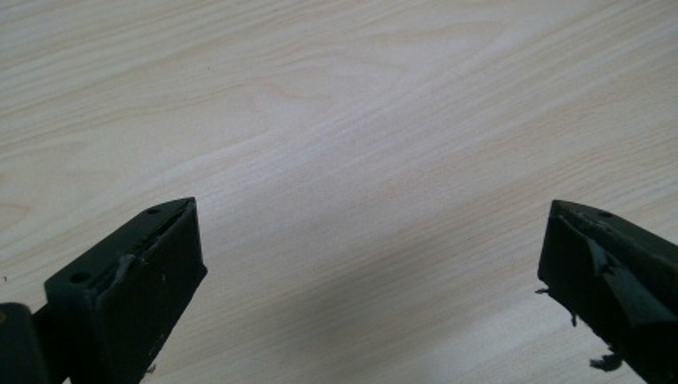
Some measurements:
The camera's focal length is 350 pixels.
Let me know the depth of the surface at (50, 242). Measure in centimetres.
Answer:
about 15.0 centimetres
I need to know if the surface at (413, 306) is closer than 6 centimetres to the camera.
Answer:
nope
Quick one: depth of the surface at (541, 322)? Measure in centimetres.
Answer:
about 13.5 centimetres
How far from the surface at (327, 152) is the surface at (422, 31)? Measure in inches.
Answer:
about 3.2 inches
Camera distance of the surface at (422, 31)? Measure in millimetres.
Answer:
about 175 millimetres
